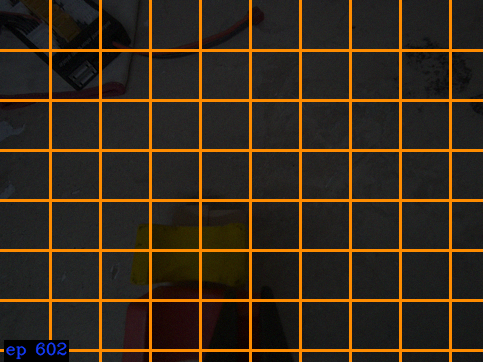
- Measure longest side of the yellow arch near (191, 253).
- 5.9 centimeters
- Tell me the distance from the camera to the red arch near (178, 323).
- 10.4 centimeters
